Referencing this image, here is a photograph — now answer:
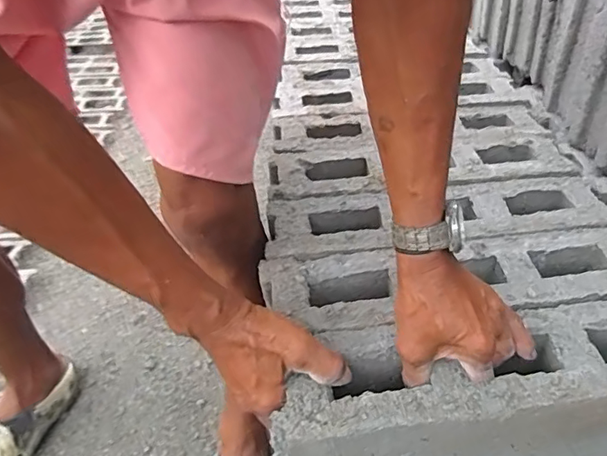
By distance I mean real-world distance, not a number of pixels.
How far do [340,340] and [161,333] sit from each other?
2.076 ft

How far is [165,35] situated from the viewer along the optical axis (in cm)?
42.3

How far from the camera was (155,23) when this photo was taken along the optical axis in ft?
1.387

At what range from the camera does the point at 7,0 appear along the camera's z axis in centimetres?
40.4

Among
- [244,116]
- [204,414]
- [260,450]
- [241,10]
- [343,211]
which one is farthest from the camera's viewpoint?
[204,414]

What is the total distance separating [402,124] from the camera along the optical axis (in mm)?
334

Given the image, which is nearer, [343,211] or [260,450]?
[343,211]

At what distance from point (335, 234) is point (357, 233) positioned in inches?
0.93

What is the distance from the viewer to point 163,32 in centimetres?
42.2

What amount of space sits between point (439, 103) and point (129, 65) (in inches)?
11.22

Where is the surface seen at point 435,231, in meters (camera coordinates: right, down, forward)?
(0.101, 0.003, 0.363)

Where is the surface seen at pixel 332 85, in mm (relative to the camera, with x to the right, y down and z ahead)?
(56, -240, 841)

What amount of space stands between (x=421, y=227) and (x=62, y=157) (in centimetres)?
23.5

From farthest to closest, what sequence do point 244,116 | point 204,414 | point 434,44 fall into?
point 204,414
point 244,116
point 434,44

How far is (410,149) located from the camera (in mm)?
341

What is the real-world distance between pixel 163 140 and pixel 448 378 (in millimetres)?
313

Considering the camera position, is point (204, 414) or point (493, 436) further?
point (204, 414)

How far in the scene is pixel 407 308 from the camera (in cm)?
38.1

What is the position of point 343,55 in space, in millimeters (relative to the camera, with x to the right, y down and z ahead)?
(81, -319, 923)

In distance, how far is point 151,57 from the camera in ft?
1.431

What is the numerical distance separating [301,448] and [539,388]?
19.4cm

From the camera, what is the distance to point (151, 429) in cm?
84.0

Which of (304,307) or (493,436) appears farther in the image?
(304,307)
